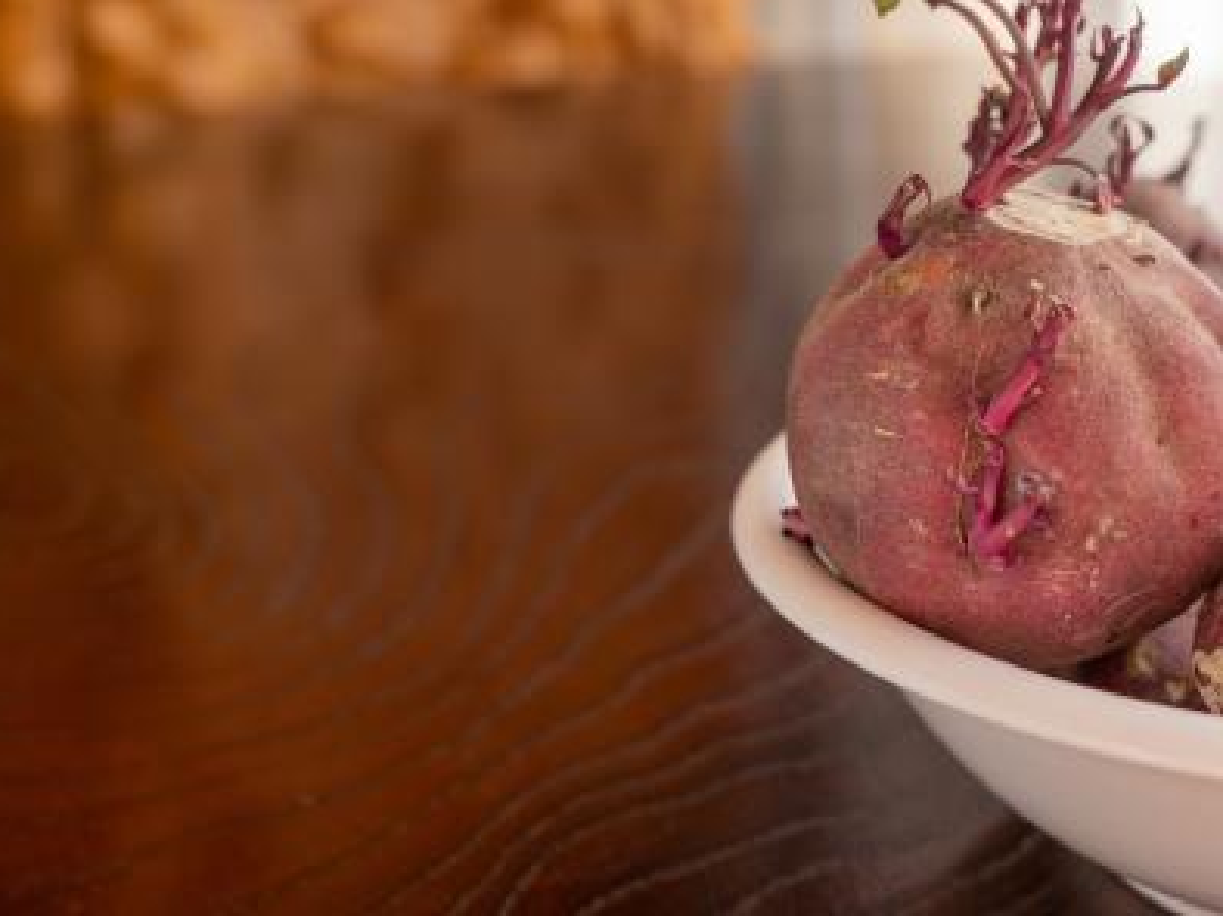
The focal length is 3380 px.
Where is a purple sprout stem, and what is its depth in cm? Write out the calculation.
Pixel: (994, 430)
Opposite edges: (982, 560), (1047, 305)
Apparent size = √((1047 − 982)² + (560 − 305)²) = 263 px
Physical size ≈ 4.8 cm
Depth = focal length × physical size / apparent size = 3380 × 4.8 / 263 = 61.7 cm
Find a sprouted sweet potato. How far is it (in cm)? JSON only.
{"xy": [1025, 374], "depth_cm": 61.2}
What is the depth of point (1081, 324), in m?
0.62
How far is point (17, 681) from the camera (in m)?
0.83
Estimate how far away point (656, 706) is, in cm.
80.0
